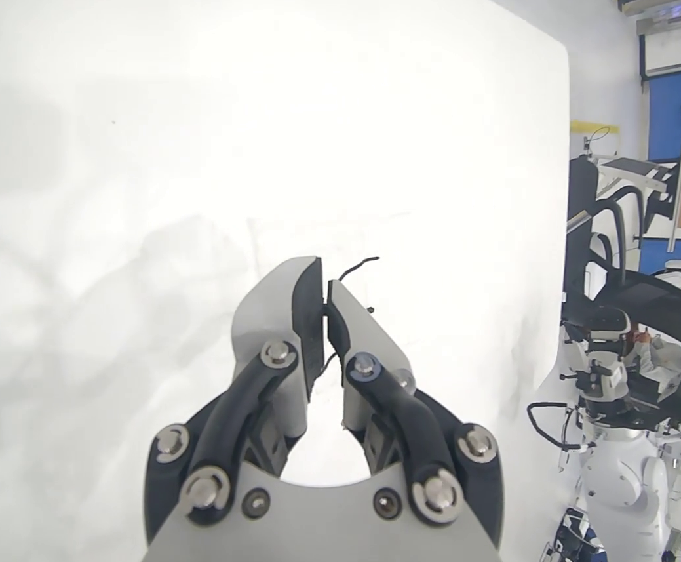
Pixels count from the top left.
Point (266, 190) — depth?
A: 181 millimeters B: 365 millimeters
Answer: A
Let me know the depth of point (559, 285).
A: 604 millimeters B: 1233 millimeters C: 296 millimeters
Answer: A
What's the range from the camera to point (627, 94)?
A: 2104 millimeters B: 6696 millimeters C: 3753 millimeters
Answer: C
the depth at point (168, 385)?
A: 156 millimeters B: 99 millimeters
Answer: A
